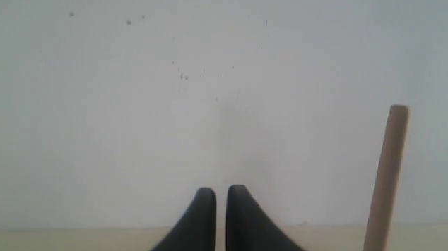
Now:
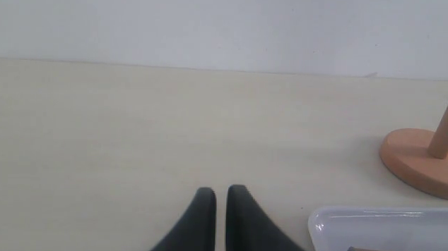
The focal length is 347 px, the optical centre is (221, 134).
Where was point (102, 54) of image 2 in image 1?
[47, 222]
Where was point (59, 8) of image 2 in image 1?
[8, 184]
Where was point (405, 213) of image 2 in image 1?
out of view
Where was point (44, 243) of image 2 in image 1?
out of view
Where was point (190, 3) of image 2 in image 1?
[135, 172]
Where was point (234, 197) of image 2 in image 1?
on the gripper
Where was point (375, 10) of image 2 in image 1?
[293, 171]
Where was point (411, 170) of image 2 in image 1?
out of view
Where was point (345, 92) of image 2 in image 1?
hidden
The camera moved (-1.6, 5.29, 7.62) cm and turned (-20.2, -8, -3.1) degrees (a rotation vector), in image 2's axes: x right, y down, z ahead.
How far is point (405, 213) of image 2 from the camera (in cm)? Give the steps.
Match in image 1: out of view, so can't triangulate
Depth by eye ≈ 38.1 cm
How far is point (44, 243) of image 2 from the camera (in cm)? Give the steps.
Match in image 1: out of view, so can't triangulate
Depth by eye ≈ 32.1 cm
